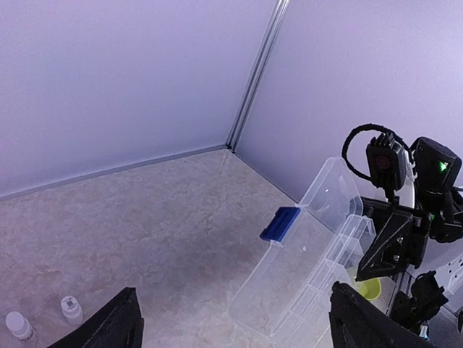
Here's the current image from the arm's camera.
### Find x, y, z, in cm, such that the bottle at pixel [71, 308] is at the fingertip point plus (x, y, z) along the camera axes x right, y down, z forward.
(-21.9, 13.0, 17.1)

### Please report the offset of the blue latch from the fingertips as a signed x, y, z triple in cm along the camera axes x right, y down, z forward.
(3.2, -2.6, 5.8)

